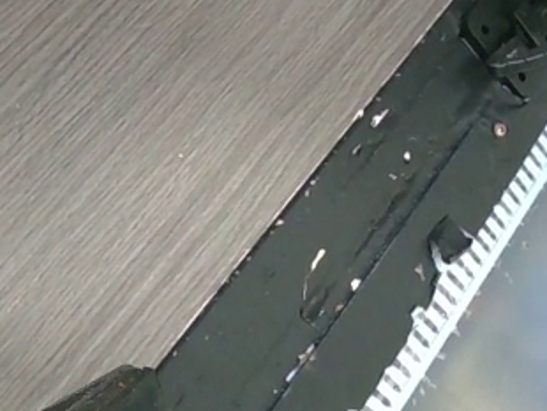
**Question:** What's the camera's distance to the spot at (x=138, y=298)?
**Answer:** 343mm

**Question:** What's the camera's distance to the spot at (x=544, y=224)?
**Answer:** 455mm

**Question:** What's the camera's distance to the spot at (x=249, y=13)?
**Answer:** 390mm

**Question:** What's the camera's distance to the spot at (x=173, y=253)?
**Answer:** 353mm

**Question:** What's the camera's distance to the spot at (x=457, y=228)?
**Answer:** 416mm

**Question:** What's the camera's distance to the spot at (x=403, y=76)?
**Answer:** 426mm

**Question:** I want to know how far the spot at (x=258, y=297) is from the camera.
**Answer:** 366mm

**Question:** Kindly provide the distance between the spot at (x=544, y=224) and the spot at (x=403, y=76).
**Answer:** 141mm

